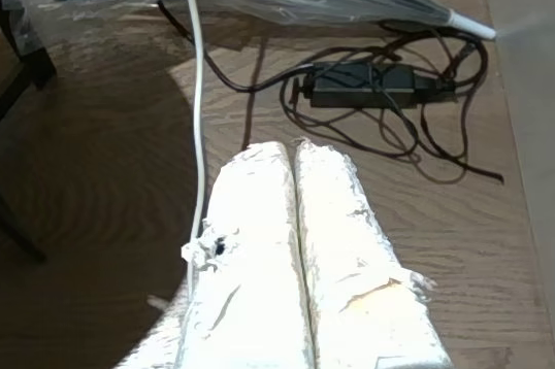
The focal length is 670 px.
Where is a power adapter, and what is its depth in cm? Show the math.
Position in the image: (347, 84)
Opposite edges: (302, 84), (439, 86)
Size in the image = √((439 − 302)² + (86 − 84)²) = 137 px
Physical size ≈ 15.8 cm
Depth = focal length × physical size / size in the image = 670 × 15.8 / 137 = 77.3 cm
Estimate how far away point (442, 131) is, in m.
0.739
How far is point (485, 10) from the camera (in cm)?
78.5
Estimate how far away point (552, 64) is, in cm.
62.5
